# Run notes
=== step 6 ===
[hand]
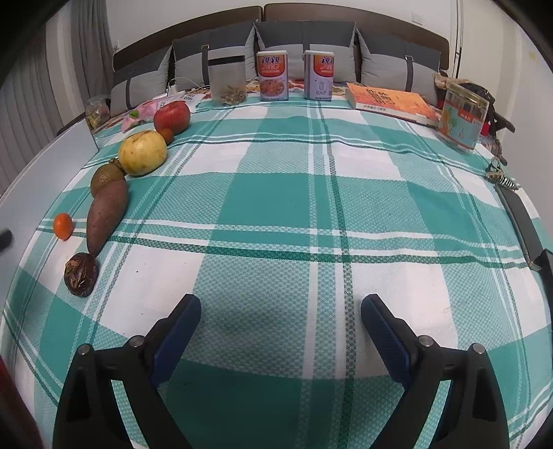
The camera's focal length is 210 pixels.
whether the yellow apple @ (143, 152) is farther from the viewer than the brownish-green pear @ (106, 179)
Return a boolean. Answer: true
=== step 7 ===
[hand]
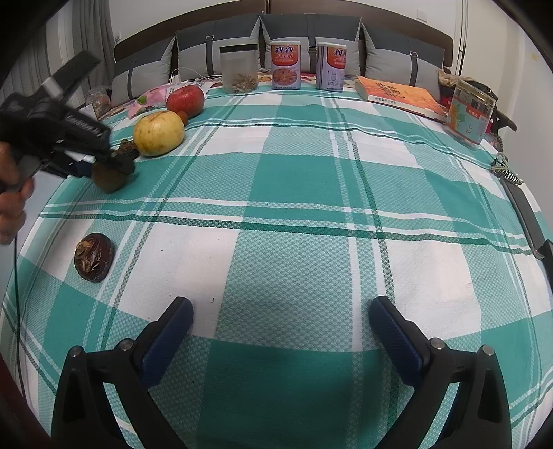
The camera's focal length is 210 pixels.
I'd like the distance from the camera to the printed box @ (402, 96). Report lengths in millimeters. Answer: 338
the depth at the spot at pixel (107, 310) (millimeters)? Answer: 105
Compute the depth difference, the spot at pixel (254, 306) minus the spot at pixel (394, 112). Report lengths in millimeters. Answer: -199
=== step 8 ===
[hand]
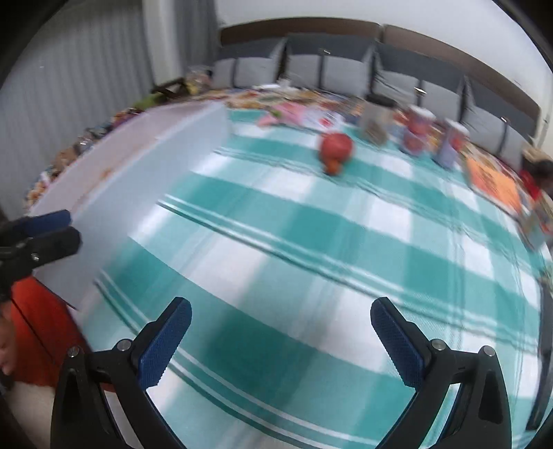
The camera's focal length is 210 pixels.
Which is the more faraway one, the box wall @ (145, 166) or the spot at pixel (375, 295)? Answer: box wall @ (145, 166)
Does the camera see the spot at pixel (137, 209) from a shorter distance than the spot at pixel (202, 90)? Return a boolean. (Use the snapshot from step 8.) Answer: true
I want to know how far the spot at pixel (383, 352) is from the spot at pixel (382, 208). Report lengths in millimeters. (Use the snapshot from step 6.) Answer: 128
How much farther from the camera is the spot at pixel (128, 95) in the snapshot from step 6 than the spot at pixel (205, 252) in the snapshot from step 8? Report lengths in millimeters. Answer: 670
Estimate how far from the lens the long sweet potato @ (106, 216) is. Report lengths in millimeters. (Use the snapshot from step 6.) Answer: 152
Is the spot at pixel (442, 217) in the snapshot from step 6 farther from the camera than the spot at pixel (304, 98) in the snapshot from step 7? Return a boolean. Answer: false
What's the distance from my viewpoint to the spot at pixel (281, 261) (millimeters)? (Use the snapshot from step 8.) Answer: 249
